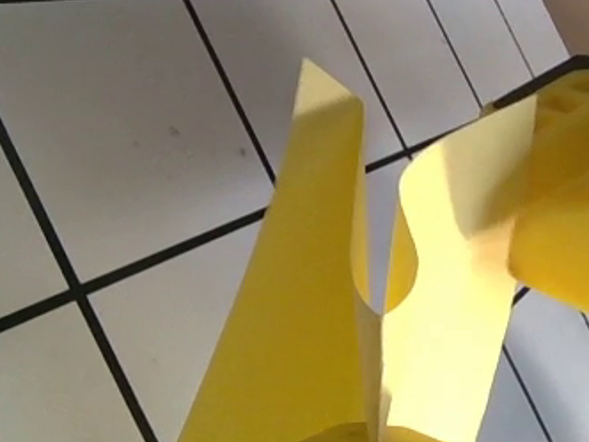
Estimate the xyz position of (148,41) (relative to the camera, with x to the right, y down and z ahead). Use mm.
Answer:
(-56, -69, 275)

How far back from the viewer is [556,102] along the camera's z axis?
0.160 metres

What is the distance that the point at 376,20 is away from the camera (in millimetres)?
391

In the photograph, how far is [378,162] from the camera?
0.347 m

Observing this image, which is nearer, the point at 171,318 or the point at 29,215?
the point at 29,215

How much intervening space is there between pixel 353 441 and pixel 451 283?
0.187ft

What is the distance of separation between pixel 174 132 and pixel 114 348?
87 millimetres

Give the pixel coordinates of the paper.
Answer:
(307, 292)

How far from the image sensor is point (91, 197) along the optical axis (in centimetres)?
23.6

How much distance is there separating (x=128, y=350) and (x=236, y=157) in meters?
0.093

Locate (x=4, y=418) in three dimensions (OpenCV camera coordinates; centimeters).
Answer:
(-7.8, 5.3, 19.7)

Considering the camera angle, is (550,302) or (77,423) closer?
(77,423)

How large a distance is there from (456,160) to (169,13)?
193mm

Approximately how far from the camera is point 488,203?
13.6 cm

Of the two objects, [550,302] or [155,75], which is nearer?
[155,75]

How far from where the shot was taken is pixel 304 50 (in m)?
0.338

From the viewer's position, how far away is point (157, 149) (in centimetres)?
26.0

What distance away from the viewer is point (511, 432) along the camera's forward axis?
1.125ft
